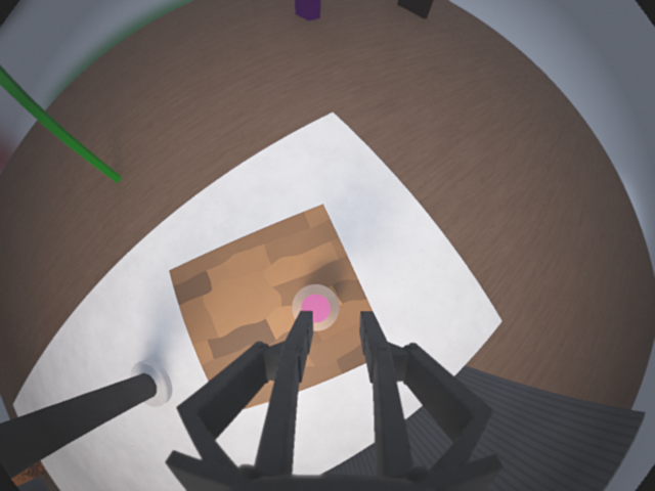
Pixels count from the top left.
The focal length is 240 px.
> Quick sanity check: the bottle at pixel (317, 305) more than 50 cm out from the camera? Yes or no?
no
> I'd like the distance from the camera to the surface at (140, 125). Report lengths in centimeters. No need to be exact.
132 cm
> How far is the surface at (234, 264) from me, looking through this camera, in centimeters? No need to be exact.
38 cm
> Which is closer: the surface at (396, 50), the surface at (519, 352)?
the surface at (519, 352)
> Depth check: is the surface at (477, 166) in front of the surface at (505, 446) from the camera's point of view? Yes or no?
no
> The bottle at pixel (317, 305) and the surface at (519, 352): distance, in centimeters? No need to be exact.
157 cm
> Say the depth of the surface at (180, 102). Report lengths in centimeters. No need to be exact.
137 cm
